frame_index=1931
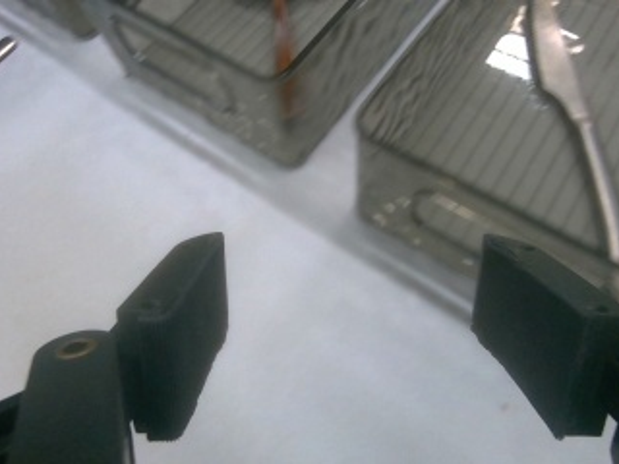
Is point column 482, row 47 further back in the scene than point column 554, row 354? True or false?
true
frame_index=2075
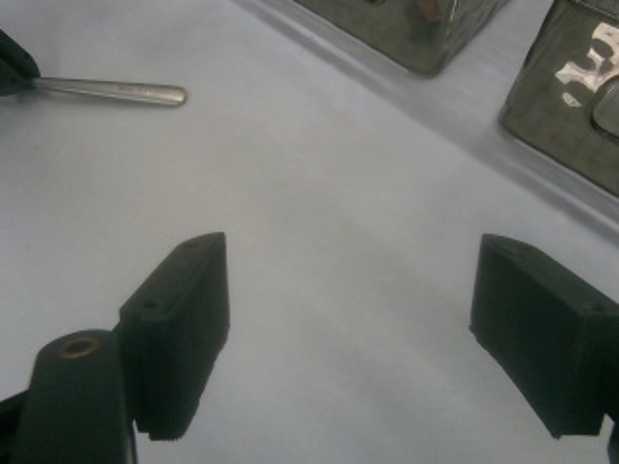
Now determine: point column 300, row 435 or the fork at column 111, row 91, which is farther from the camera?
the fork at column 111, row 91
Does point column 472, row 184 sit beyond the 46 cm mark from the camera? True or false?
false
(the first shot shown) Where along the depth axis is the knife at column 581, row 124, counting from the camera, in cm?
approx. 24.7 cm
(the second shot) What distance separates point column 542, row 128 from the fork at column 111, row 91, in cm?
approx. 23.1 cm
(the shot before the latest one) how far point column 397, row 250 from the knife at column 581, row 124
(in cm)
approx. 13.7 cm
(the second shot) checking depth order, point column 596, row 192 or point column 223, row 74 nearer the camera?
point column 596, row 192
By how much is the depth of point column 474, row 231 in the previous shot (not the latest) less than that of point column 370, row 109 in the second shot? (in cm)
5.3 cm
